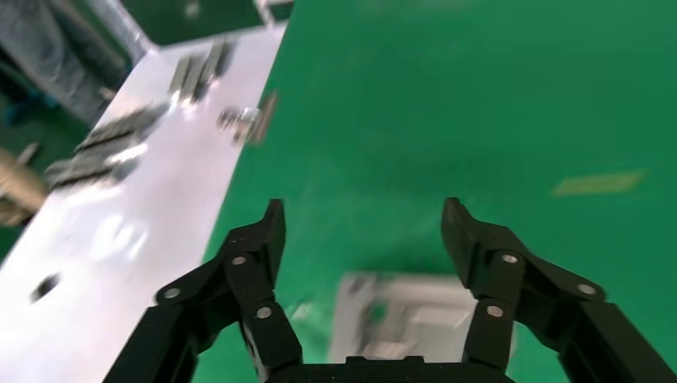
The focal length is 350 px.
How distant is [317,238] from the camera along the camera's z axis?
0.289m

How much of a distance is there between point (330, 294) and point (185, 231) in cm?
32.3

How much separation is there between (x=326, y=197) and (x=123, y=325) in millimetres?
354

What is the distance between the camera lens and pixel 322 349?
0.240m

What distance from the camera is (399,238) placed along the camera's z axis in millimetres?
272

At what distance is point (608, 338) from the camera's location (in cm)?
8.5

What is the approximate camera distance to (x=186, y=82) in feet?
2.224

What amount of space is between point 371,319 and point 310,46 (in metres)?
0.369

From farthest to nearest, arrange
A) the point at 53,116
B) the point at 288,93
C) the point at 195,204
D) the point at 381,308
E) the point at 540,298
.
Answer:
the point at 53,116 > the point at 195,204 > the point at 288,93 > the point at 381,308 > the point at 540,298

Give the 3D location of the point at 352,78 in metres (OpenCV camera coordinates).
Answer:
(0.015, -0.138, 0.408)

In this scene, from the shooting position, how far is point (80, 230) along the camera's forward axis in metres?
0.573

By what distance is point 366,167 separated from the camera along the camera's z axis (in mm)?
323

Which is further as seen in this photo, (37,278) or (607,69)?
(37,278)

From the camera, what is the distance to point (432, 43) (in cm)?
41.1

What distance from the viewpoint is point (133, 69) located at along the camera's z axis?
0.806 metres

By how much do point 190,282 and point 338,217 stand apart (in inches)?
7.62

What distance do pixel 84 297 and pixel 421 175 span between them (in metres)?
0.513

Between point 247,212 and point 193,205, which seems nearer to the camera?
point 247,212

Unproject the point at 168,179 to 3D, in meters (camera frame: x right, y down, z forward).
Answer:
(-0.278, -0.026, 0.565)

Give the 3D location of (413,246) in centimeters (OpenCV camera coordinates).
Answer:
(5.6, 3.9, 26.6)

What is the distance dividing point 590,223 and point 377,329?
16.9cm

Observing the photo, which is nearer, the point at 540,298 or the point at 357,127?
the point at 540,298

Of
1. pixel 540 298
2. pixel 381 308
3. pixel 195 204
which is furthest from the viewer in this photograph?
pixel 195 204
